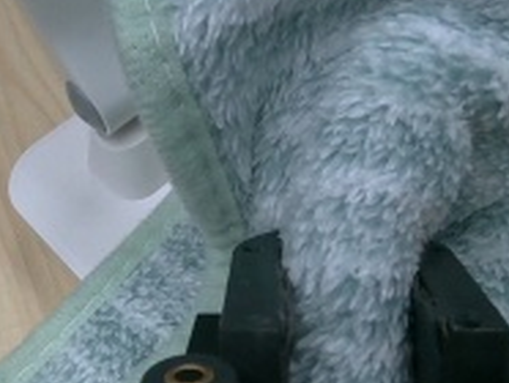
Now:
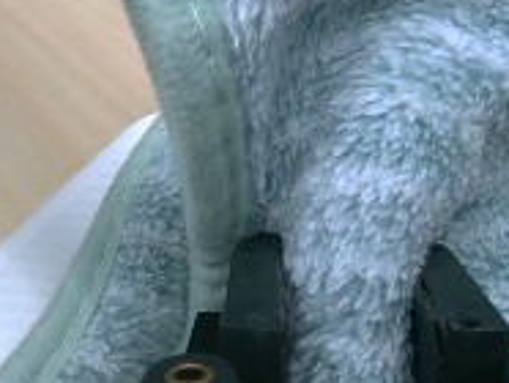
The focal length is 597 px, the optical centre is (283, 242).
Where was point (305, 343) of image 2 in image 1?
moved
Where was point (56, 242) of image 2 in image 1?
hidden
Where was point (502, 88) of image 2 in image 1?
moved
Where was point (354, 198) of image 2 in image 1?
moved
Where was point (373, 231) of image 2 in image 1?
moved
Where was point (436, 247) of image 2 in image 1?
on the gripper
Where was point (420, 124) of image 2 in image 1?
moved
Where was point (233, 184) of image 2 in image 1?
moved
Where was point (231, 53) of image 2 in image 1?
moved
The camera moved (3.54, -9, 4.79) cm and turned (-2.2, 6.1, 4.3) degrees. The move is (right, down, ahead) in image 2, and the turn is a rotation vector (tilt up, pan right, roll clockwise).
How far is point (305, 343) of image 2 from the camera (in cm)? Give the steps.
Same point in image 1: it moved, so can't triangulate
Depth ≈ 8.1 cm
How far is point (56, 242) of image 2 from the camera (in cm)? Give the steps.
Same point in image 1: hidden, so can't triangulate
Depth ≈ 15.3 cm
